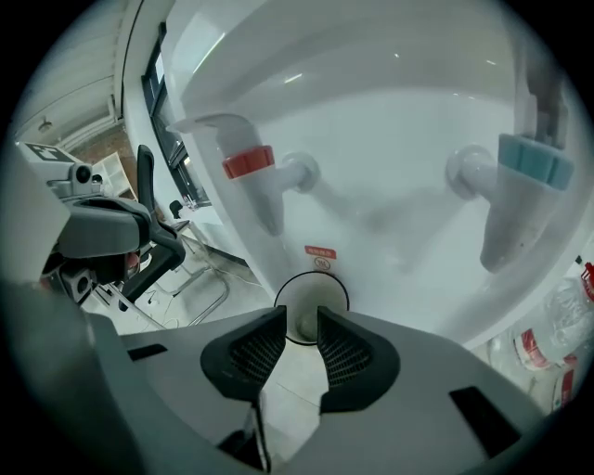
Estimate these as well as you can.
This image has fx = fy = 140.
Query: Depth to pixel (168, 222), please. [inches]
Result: 87.7 inches
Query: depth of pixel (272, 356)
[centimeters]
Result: 7.9 centimeters
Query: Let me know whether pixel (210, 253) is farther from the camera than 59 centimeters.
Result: Yes
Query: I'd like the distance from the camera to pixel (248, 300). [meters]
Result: 0.809 meters
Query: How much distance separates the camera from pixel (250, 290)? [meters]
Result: 0.864 meters
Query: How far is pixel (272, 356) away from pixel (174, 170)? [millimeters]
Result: 2475 millimeters
